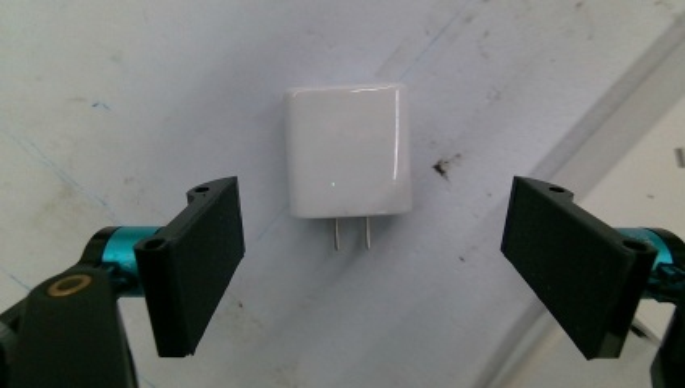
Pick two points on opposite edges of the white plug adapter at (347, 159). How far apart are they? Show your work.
Real size ≈ 4.7 cm
Endpoints: (344, 85), (351, 216)
Size in pixels = sqrt((351 - 344)^2 + (216 - 85)^2) = 131 px
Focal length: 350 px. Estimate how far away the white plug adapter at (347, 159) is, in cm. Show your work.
Depth = focal length * real size / size in pixels = 350 * 4.7 / 131 = 12.6 cm
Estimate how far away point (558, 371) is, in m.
0.165
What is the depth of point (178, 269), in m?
0.071
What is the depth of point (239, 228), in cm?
11.9
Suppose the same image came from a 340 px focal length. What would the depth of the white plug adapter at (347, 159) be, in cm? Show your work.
Depth = focal length * real size / size in pixels = 340 * 4.7 / 131 = 12.2 cm
